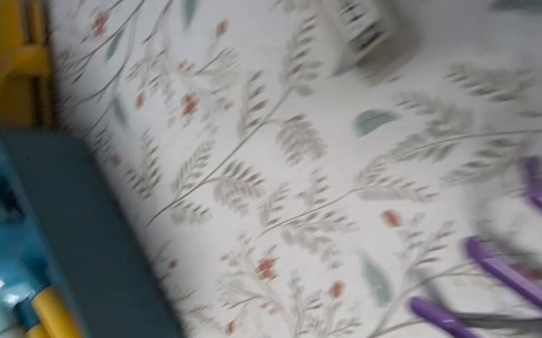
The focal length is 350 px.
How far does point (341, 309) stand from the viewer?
19.7 centimetres

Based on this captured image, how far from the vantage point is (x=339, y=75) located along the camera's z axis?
0.194m

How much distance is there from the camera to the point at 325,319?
0.202 metres

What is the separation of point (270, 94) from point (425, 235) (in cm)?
11.8

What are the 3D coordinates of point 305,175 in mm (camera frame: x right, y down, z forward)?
(21, 4, 208)

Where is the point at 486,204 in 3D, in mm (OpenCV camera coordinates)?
(103, 16, 156)

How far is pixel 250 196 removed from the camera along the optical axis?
23.0cm

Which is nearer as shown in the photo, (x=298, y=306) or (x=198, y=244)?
(x=298, y=306)

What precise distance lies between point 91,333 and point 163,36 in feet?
0.605

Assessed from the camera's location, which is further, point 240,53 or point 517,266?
point 240,53

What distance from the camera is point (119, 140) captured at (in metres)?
0.295

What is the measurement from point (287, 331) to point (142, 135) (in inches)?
6.65

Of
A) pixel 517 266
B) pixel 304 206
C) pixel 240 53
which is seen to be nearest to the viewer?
pixel 517 266

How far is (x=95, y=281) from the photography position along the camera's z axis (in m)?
0.238

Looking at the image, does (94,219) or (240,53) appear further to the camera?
(94,219)

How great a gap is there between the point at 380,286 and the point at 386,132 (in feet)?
0.257

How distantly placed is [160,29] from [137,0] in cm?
3.1

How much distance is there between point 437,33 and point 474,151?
56mm

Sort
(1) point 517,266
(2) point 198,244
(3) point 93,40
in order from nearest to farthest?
(1) point 517,266
(2) point 198,244
(3) point 93,40

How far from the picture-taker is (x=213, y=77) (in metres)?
0.242

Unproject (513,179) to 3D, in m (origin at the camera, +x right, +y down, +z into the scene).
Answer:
(0.112, 0.004, 0.150)

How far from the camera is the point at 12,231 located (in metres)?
0.277

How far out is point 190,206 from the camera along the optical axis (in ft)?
0.844
